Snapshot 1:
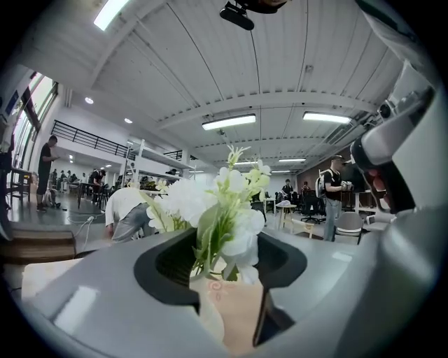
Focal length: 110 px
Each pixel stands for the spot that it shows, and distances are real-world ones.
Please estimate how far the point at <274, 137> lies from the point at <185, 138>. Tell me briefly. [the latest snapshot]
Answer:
Looks like 3.07 metres.
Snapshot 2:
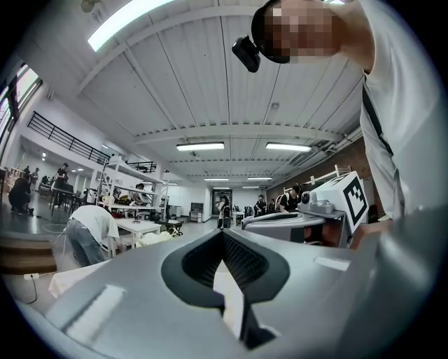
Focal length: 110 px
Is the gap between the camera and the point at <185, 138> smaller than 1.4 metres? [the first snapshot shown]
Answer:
no
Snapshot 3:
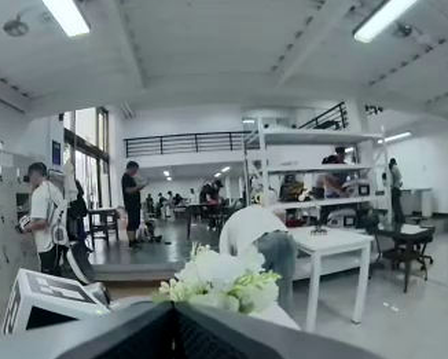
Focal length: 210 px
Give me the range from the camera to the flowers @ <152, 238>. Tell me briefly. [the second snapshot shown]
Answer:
About 0.35 metres.
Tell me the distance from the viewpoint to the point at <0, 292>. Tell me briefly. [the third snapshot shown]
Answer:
About 1.16 metres.
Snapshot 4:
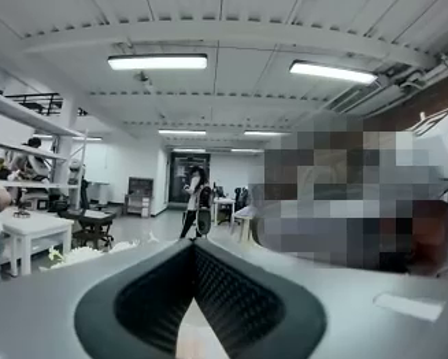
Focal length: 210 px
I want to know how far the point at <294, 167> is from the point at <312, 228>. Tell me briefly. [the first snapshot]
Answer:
It comes to 4.37 metres.
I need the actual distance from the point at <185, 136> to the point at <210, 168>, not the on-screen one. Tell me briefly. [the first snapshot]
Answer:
~1.91 metres
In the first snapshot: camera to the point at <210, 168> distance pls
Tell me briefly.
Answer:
4.89 metres from the camera.
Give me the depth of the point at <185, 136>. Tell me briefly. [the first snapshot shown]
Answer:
Approximately 3.43 metres.
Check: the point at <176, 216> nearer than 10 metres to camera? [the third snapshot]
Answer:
yes
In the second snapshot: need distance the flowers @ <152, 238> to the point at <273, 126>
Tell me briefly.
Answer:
2.63 metres
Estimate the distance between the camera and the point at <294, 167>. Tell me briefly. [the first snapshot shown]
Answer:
Roughly 4.52 metres from the viewpoint.
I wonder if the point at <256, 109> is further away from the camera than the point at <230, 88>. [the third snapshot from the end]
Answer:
yes
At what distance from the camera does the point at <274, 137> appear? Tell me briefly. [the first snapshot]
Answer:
The point at <274, 137> sits about 3.25 metres away.
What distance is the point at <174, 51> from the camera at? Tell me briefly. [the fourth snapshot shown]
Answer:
Around 2.34 metres.
